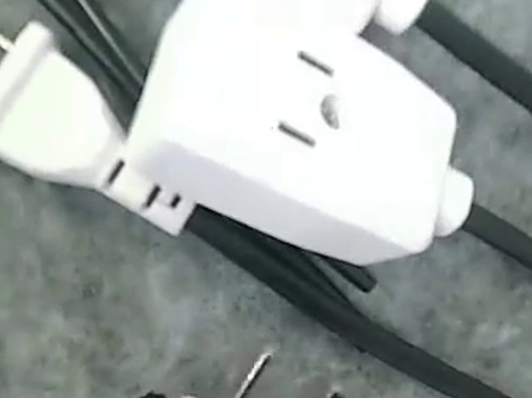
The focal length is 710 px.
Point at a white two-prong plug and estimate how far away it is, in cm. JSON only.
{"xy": [40, 118], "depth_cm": 11.4}
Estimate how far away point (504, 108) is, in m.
0.133
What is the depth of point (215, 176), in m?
0.105
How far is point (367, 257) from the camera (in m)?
0.120
